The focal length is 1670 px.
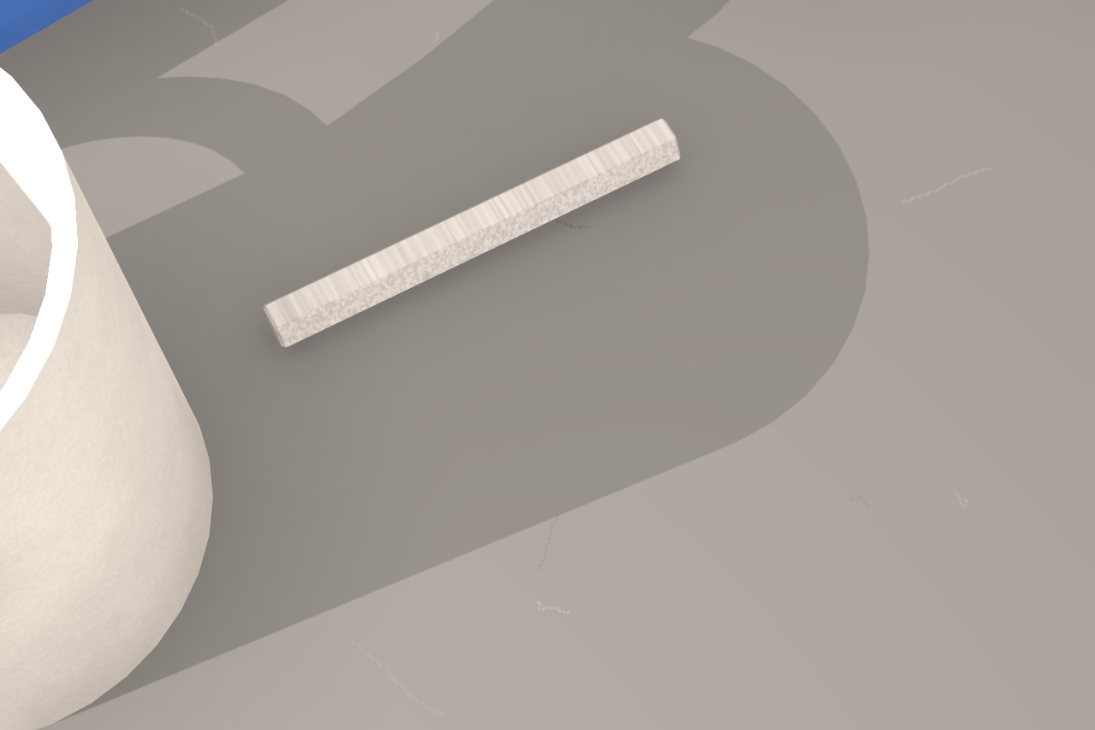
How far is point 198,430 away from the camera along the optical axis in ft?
0.91

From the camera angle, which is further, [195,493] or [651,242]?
[651,242]

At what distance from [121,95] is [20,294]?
5.0 centimetres

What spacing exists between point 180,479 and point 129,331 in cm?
3.7

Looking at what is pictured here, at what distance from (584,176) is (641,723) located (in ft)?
0.31

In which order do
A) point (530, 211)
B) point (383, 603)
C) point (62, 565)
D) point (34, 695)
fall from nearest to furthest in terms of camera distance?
point (62, 565)
point (34, 695)
point (383, 603)
point (530, 211)

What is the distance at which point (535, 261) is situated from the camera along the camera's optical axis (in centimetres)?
29.6

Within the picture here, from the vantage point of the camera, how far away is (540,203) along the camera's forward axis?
292mm

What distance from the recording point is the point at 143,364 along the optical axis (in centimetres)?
23.0

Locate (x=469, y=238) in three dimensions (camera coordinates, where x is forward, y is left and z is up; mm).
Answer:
(289, 14, 22)

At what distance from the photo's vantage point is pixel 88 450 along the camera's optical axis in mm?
211

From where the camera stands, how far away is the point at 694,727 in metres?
0.26

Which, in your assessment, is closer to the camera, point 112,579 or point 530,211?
point 112,579

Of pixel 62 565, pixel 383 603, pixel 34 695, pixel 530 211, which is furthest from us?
pixel 530 211

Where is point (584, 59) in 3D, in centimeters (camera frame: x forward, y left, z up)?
(31.3, -0.7, 5.7)

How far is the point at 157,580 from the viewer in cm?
25.4

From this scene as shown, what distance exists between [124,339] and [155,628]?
0.06 meters

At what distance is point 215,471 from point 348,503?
0.02 meters

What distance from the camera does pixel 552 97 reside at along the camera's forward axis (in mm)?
310

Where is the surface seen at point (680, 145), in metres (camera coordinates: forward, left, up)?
(0.305, -0.024, 0.040)

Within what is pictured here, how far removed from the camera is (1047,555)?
10.76 inches

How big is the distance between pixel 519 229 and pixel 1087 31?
0.383 feet
